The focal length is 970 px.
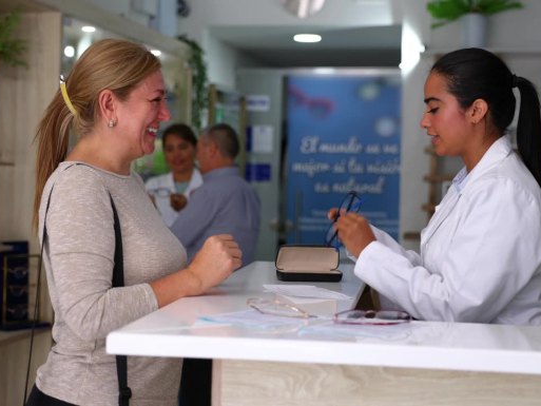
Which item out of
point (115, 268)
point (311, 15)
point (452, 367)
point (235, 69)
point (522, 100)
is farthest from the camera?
point (235, 69)

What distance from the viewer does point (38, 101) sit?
4916 millimetres

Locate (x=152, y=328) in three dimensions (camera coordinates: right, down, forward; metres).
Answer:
(-0.21, 0.23, 1.75)

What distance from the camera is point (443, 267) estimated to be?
2.21 metres

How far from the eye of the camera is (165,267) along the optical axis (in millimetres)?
2228

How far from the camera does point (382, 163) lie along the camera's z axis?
8.68m

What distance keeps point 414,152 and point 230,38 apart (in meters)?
2.17

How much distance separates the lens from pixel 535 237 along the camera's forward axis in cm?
220

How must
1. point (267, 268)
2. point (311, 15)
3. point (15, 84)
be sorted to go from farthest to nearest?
1. point (311, 15)
2. point (15, 84)
3. point (267, 268)

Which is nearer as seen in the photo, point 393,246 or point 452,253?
point 452,253

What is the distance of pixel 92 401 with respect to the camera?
2099mm

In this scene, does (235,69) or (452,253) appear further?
(235,69)

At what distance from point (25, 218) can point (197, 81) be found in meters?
2.54

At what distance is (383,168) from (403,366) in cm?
709

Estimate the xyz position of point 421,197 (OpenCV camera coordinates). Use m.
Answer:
(1.09, -0.04, 7.07)

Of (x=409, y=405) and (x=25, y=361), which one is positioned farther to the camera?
(x=25, y=361)

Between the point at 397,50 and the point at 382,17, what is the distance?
1.99 metres

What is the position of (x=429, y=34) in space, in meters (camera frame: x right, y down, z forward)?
(1.14, -1.21, 7.02)

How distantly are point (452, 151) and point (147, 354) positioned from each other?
113 centimetres

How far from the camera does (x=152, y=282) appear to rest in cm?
218

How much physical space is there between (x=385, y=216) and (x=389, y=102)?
40.6 inches

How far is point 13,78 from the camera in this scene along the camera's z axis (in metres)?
4.96

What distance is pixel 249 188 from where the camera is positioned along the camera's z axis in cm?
528
